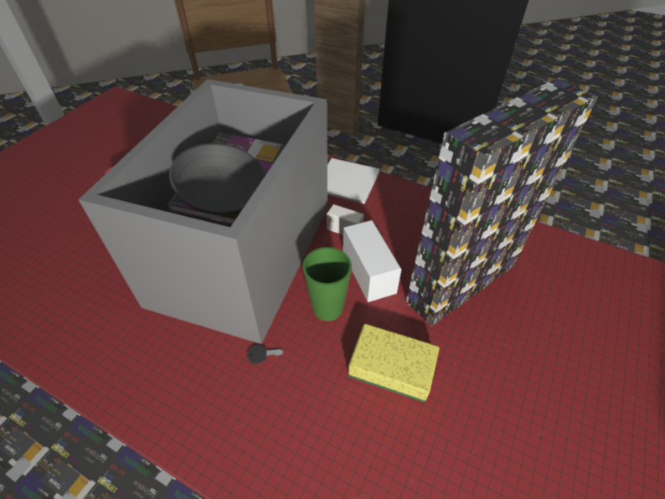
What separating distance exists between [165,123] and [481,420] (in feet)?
1.897

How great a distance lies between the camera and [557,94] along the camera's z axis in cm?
49.0

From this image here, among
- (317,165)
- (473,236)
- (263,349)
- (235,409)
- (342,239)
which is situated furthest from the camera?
(342,239)

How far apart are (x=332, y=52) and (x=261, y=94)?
5.915ft

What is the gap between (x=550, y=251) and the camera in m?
0.736

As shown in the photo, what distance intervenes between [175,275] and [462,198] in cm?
36.2

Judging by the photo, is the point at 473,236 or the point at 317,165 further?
the point at 317,165

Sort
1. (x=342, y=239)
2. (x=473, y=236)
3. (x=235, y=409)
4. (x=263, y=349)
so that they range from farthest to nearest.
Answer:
(x=342, y=239) > (x=263, y=349) > (x=235, y=409) > (x=473, y=236)

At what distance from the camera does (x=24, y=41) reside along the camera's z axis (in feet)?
5.423

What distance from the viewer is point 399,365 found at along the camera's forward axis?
1.839 ft

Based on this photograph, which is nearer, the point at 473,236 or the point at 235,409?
the point at 473,236

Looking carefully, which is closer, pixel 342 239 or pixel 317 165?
pixel 317 165

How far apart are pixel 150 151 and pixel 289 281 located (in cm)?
27.3

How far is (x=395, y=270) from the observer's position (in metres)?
0.629

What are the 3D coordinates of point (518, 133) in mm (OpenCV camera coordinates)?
(188, -118, 437)

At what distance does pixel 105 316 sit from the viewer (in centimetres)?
64.7

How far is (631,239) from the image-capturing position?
2.012 meters

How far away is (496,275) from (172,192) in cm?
51.6

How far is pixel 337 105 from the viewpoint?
2476 millimetres

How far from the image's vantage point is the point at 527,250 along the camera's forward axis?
2.418ft

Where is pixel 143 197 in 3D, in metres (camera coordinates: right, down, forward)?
(-0.255, -0.071, 0.581)

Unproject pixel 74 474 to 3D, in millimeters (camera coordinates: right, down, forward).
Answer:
(-802, 700, 1339)

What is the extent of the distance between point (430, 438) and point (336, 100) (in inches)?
87.16
